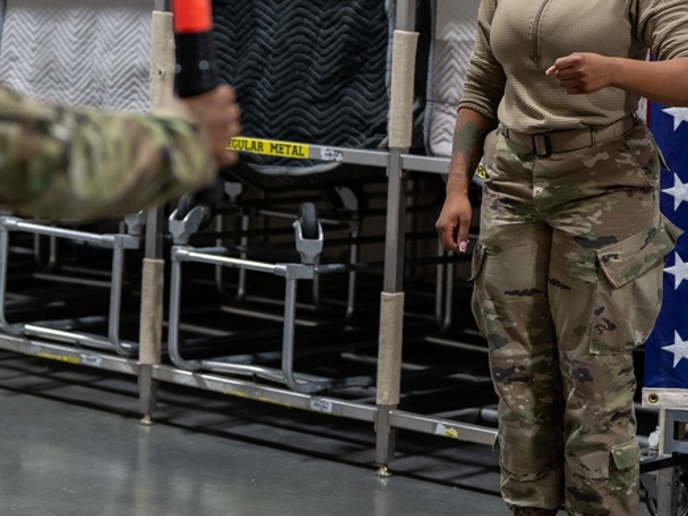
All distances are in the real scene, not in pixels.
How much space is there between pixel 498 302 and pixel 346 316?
130 inches

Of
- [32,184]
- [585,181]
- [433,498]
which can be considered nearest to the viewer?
[32,184]

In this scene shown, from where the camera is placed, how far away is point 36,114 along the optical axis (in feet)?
5.83

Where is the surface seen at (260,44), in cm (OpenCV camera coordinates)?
(-27, -70, 590)

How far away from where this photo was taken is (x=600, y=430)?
4248mm

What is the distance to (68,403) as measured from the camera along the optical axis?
665 centimetres

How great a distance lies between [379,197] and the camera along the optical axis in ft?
28.9

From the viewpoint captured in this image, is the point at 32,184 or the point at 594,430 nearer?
the point at 32,184

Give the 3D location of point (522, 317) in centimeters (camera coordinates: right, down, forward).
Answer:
(42, 14, 431)

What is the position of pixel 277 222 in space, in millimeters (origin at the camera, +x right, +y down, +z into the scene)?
(-333, -180, 9120)

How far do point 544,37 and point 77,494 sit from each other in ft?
6.81

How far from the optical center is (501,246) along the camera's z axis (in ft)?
14.1

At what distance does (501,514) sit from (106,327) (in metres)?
2.74

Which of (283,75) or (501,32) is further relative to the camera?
(283,75)

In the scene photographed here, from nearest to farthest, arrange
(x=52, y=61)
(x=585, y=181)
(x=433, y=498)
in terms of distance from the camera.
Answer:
(x=585, y=181) → (x=433, y=498) → (x=52, y=61)

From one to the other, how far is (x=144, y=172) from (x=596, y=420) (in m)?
2.57

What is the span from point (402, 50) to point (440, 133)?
0.28m

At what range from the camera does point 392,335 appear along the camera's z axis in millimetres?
5658

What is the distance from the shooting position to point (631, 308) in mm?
4230

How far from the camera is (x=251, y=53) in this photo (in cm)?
594

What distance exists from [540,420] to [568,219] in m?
0.50

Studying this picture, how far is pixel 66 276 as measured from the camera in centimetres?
851

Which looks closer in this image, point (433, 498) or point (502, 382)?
point (502, 382)
